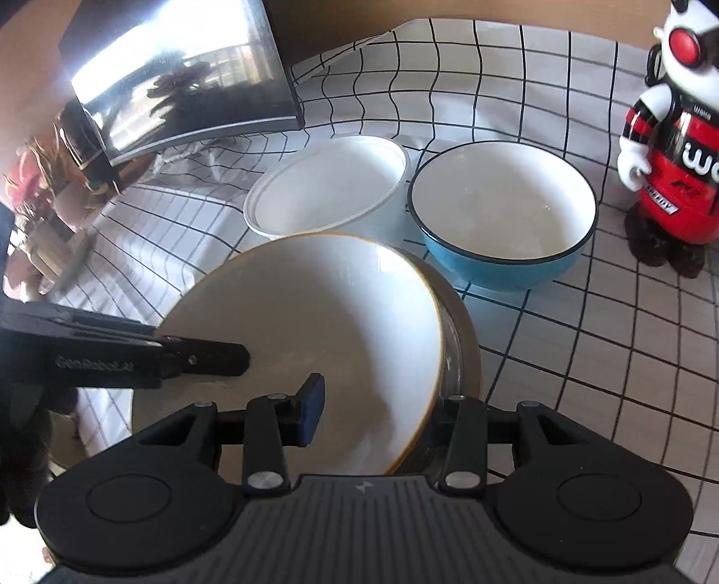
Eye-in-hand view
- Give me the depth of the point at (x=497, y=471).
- 0.175 meters.
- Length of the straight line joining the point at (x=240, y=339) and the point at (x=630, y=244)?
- 0.329 meters.
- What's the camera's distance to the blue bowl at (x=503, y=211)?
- 0.259 meters.
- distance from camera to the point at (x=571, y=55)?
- 0.209 meters.
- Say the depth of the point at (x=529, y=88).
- 0.264 meters.
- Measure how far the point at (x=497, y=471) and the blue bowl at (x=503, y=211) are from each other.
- 0.203 meters.
